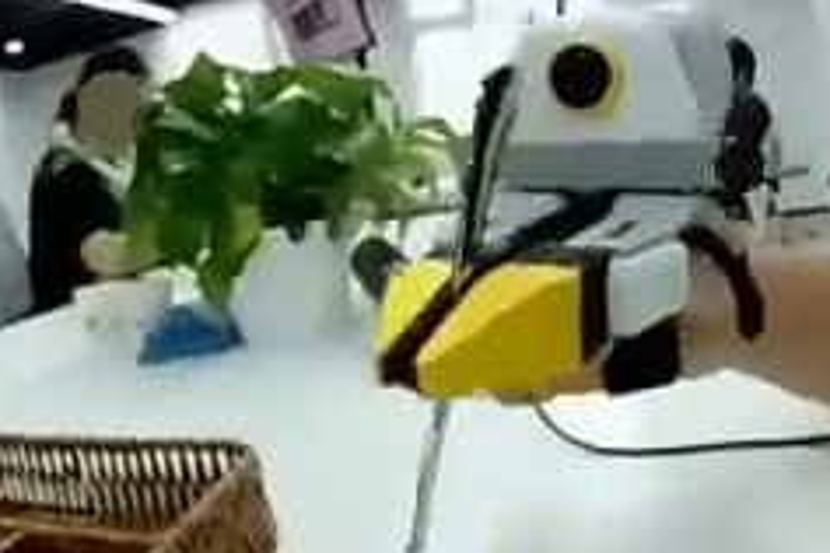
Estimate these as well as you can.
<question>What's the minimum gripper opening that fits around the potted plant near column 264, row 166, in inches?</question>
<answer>9.7 in</answer>
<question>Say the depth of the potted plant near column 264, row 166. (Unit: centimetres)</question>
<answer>68.9 cm</answer>
